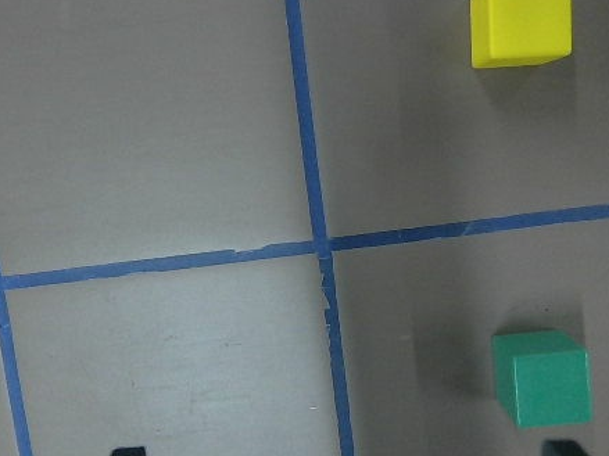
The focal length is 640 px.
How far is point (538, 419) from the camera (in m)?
0.419
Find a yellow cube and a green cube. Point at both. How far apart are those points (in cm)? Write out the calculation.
Yellow cube: pixel (522, 13), depth: about 38.8 cm
Green cube: pixel (543, 377), depth: about 41.6 cm
Offset in the image plane: about 22.8 cm
Depth offset = 41.6 - 38.8 = 2.8 cm
Distance = sqrt(offset in the image plane^2 + depth offset^2) = sqrt(22.8^2 + 2.8^2) = 23.0 cm
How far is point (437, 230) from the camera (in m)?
0.455
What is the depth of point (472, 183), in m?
0.450
